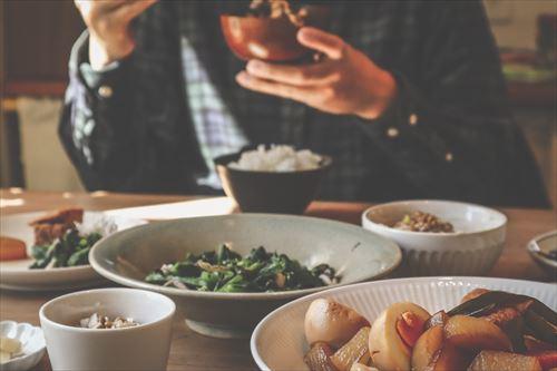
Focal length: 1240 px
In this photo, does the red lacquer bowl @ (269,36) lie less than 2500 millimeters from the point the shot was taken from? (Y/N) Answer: Y
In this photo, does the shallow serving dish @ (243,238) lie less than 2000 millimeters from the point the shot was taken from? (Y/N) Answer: Y
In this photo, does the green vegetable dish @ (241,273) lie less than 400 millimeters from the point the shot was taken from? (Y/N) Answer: N
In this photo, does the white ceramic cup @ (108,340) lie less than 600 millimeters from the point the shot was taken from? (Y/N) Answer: N
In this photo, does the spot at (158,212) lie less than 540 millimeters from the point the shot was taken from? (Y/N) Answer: N
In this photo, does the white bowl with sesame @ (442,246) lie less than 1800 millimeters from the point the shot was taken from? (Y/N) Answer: Y
